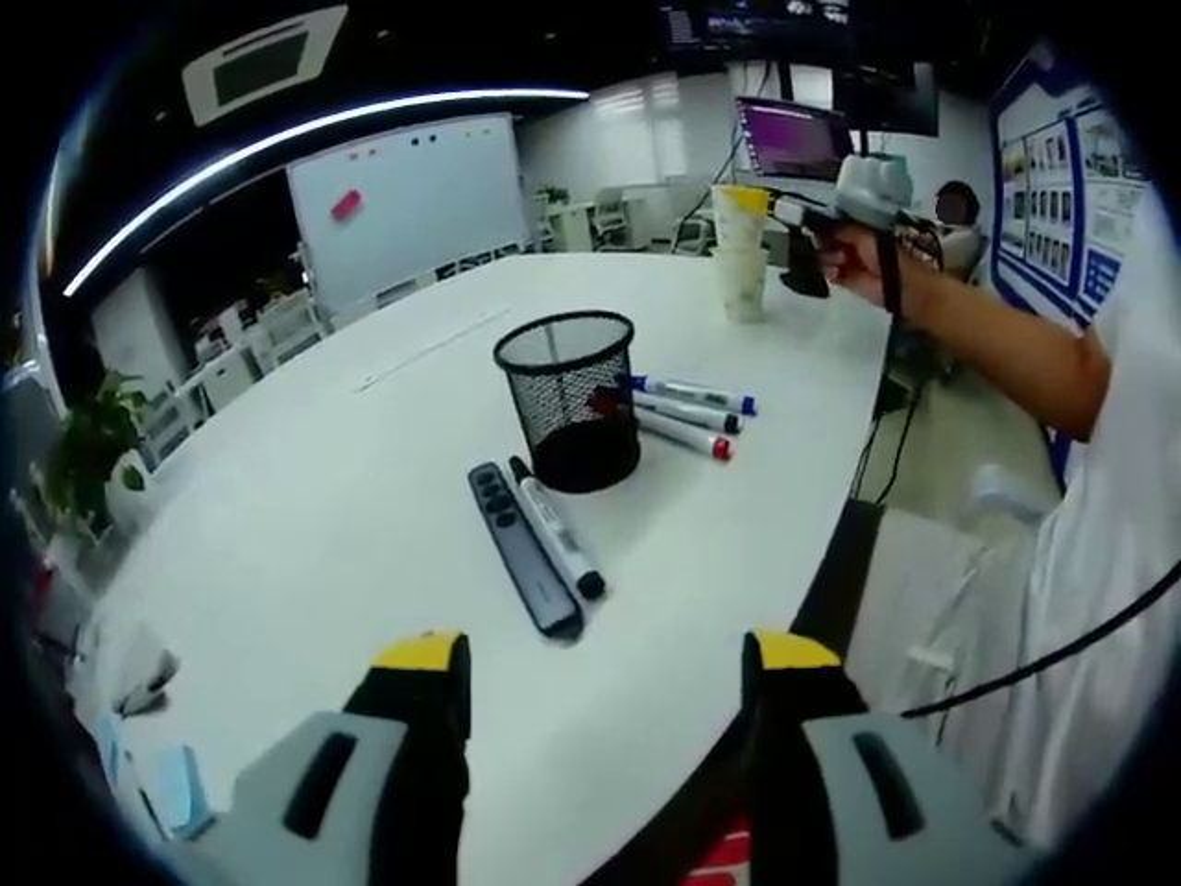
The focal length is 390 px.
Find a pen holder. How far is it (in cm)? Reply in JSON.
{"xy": [563, 388], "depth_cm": 21.4}
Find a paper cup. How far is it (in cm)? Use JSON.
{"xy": [740, 268], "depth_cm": 41.3}
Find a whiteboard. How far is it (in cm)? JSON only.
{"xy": [436, 185], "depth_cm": 108.0}
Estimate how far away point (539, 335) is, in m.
0.268
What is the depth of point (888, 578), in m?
0.280
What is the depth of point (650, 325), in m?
0.486
